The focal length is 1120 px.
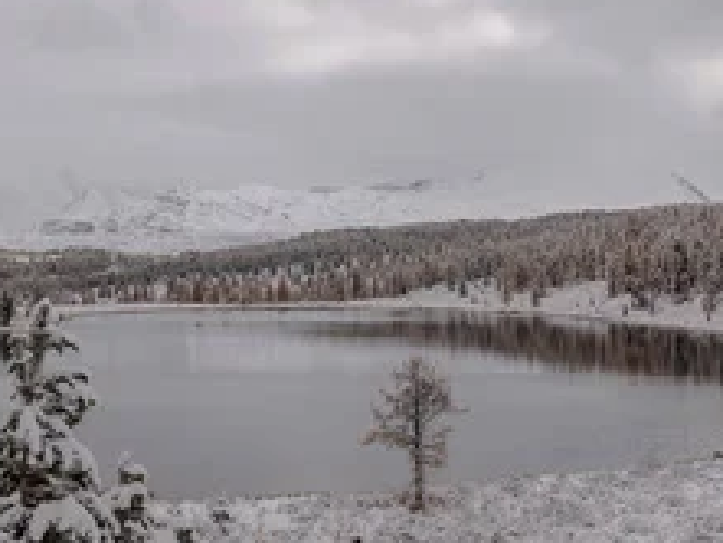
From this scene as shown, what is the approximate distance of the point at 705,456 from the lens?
1767 inches

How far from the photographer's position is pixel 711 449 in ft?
153

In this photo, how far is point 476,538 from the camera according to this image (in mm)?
21723

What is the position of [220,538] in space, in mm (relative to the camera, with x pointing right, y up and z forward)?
(-2437, -4733, 20750)

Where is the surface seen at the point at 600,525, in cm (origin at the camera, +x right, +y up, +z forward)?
(608, -636, 2816)

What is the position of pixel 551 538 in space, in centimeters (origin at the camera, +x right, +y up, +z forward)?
(447, -616, 2609)

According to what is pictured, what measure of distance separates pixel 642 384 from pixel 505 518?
47.8m

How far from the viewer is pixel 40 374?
13182 millimetres

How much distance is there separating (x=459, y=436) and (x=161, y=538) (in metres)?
38.2

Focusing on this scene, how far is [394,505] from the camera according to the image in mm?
32279

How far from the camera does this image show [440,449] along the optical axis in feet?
113

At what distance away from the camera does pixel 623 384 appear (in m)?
75.1

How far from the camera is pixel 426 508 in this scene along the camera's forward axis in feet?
102

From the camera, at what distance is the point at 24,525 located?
41.5 ft
